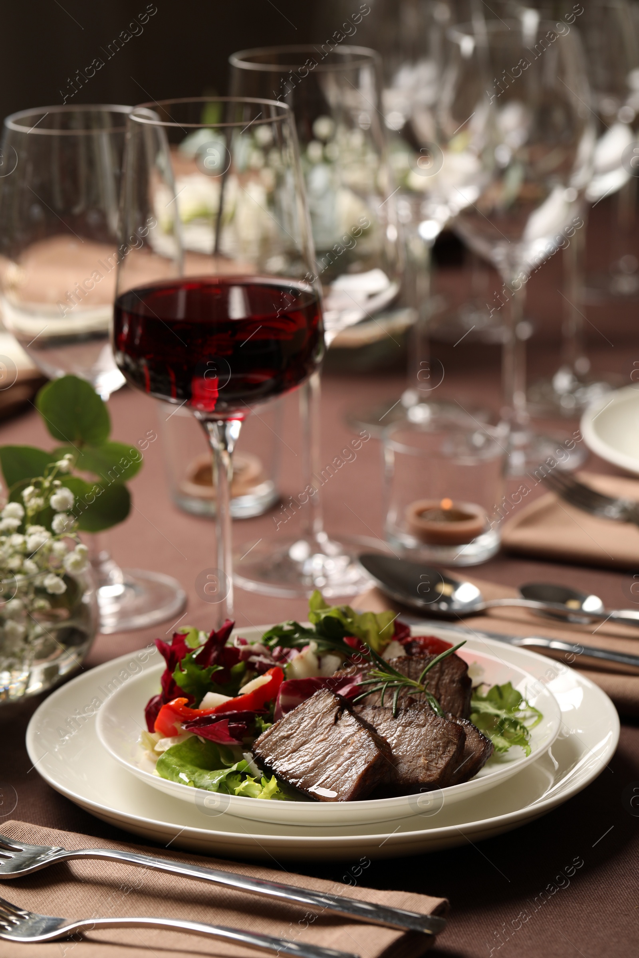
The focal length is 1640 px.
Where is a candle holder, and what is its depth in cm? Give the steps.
Position in the image: (443, 489)
Endpoints: (435, 415), (450, 564)
Apparent size = √((450 - 435)² + (564 - 415)²) = 150 px
Physical size ≈ 7.9 cm
Distance = focal length · physical size / apparent size = 1640 · 7.9 / 150 = 86.4 cm
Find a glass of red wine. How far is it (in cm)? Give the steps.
Position in the image: (217, 273)
Endpoints: (209, 101), (228, 614)
Apparent size = √((228 - 209)² + (614 - 101)²) = 513 px
Physical size ≈ 22.1 cm
Distance = focal length · physical size / apparent size = 1640 · 22.1 / 513 = 70.7 cm
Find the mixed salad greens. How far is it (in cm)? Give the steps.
Position in the image: (282, 681)
Endpoints: (147, 713), (509, 684)
Apparent size = √((509 - 147)² + (713 - 684)²) = 363 px
Physical size ≈ 14.2 cm
Distance = focal length · physical size / apparent size = 1640 · 14.2 / 363 = 64.2 cm
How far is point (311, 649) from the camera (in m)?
0.665
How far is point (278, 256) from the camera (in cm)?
71.4
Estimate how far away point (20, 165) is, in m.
0.778
